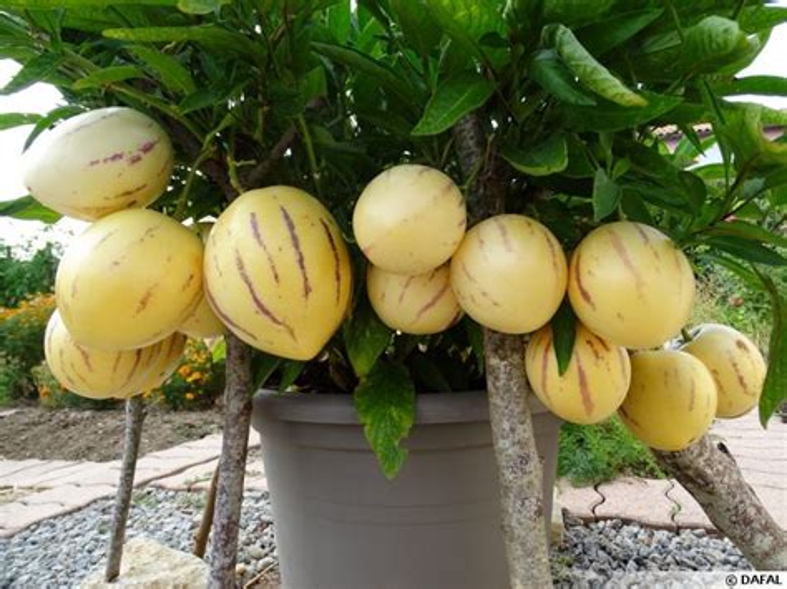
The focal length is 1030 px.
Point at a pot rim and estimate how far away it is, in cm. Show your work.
Pixel: (347, 412)
Edges: (254, 408), (543, 408)
Size in the image = 543 - 254 = 289 px
Physical size ≈ 24.8 cm
Distance = focal length * physical size / size in the image = 1030 * 24.8 / 289 = 88.4 cm
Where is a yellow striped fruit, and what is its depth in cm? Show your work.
Pixel: (279, 272)
Edges: (258, 189), (301, 359)
Size in the image = sqrt((301 - 258)^2 + (359 - 189)^2) = 175 px
Physical size ≈ 12.1 cm
Distance = focal length * physical size / size in the image = 1030 * 12.1 / 175 = 71.2 cm
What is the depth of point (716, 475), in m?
0.916
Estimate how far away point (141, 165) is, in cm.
74.5
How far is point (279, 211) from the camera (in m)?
0.719
